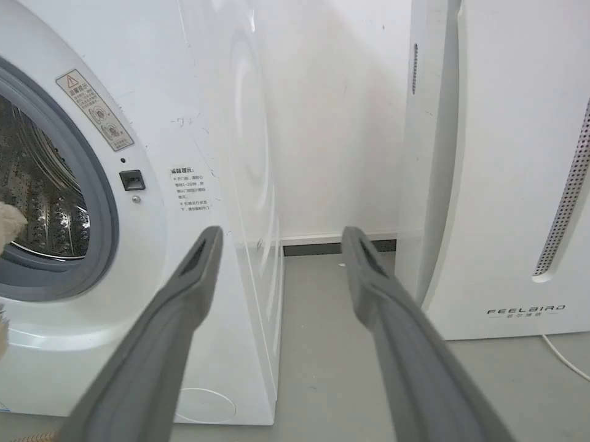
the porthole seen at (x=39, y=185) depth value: 62.4 cm
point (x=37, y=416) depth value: 56.6 cm
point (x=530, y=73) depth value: 37.3 cm
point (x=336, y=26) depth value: 66.4 cm
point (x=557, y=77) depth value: 37.2 cm
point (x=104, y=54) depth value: 23.4 cm
